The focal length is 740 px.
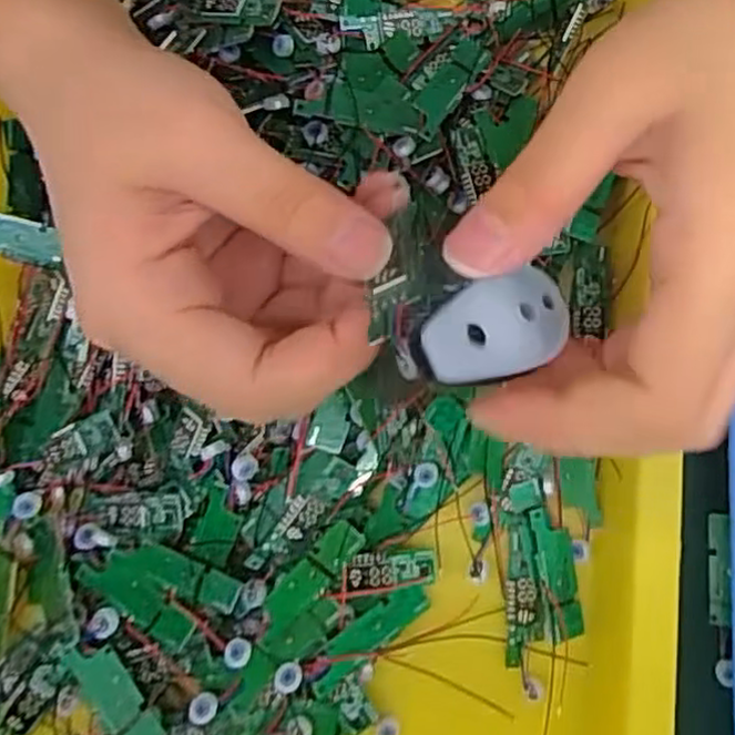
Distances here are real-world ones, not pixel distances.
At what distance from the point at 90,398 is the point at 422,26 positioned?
17.1cm

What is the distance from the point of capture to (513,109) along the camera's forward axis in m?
0.255

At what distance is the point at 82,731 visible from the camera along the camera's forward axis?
1.003 ft

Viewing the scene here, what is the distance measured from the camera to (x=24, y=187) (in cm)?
29.6

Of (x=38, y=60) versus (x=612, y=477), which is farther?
(x=612, y=477)

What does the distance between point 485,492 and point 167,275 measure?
0.473ft

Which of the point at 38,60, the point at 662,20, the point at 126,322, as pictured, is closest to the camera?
the point at 662,20

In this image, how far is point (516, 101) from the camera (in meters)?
0.254

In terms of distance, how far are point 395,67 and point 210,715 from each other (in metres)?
0.217

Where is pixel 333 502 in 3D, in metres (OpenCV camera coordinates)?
(-0.008, 0.039, 0.275)

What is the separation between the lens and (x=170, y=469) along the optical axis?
286 mm

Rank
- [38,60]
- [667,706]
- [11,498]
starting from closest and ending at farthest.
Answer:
[38,60]
[667,706]
[11,498]

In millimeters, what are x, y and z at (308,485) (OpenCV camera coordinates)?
(-16, 33, 274)

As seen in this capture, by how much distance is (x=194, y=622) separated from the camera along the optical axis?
0.944 feet

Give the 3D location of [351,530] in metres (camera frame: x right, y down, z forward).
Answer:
(-0.001, 0.049, 0.278)

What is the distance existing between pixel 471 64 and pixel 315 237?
121mm

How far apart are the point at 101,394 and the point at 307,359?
13.5cm

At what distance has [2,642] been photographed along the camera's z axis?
0.313 meters

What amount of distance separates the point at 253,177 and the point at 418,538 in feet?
0.496

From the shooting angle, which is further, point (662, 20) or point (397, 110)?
point (397, 110)

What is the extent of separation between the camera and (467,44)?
0.251 m

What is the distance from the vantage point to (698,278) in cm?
13.4

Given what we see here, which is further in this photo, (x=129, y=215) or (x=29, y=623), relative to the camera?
(x=29, y=623)
